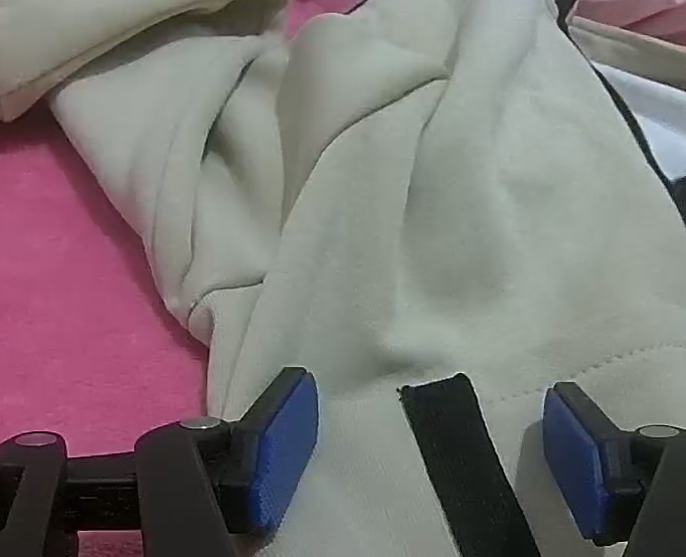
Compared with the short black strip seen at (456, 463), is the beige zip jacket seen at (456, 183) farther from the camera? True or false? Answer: True
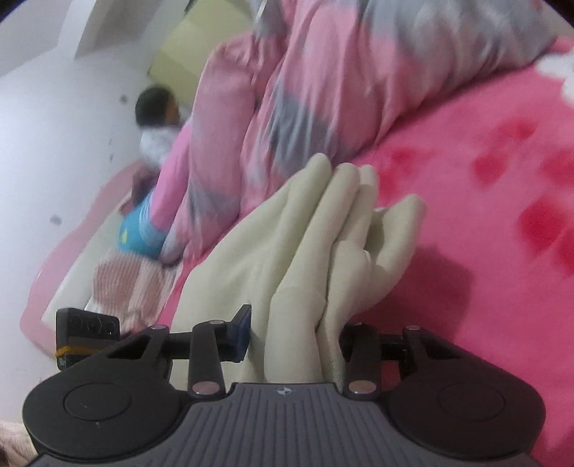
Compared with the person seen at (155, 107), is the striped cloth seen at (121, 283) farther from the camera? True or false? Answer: False
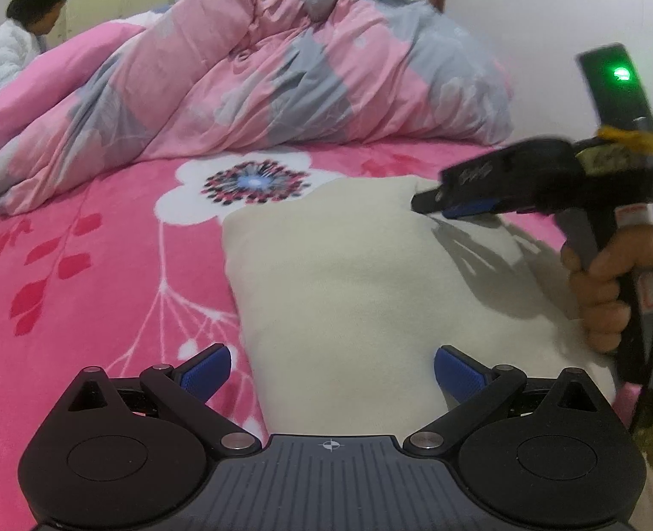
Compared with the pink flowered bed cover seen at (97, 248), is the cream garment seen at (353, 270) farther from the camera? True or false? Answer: False
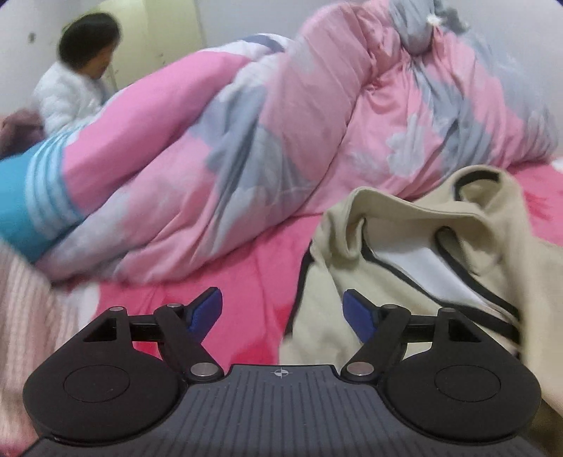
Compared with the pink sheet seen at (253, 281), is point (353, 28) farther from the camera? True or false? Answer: True
